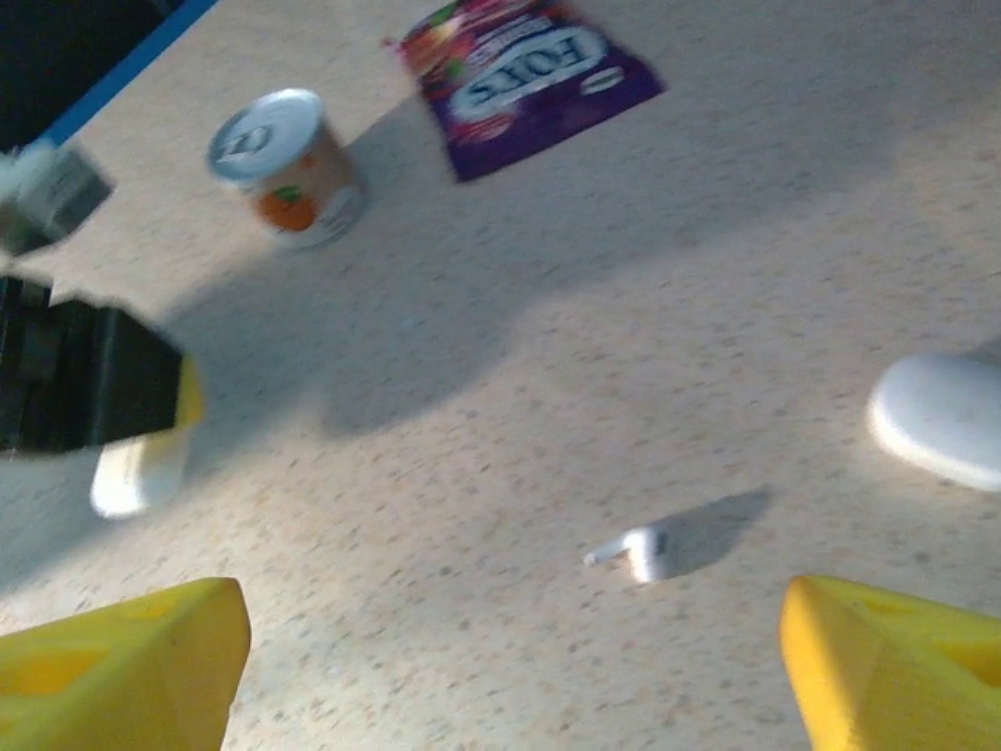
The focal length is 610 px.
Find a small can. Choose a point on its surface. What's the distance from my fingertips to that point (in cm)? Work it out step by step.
Where the fingertips would meet: pixel (511, 609), depth ≈ 9.3 cm
Small can: pixel (276, 152), depth ≈ 34.5 cm
Forward = object depth - fingertip depth = 34.5 - 9.3 = 25.2 cm
Right of the fingertips ≈ -13.0 cm
Down from the fingertips ≈ -16.5 cm
Total distance = √(forward² + right² + down²) = √(25.2² + (-13.0)² + (-16.5)²) = 32.8 cm
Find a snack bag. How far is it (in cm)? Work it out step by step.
Pixel: (516, 77)
Edges: (430, 107), (598, 30)
Size in the image = √((598 - 430)² + (107 - 30)²) = 185 px
Physical size ≈ 11.3 cm
Depth = focal length × physical size / size in the image = 610 × 11.3 / 185 = 37.3 cm
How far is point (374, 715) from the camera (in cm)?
24.3
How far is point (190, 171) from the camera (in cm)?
47.6
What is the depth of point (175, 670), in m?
0.075
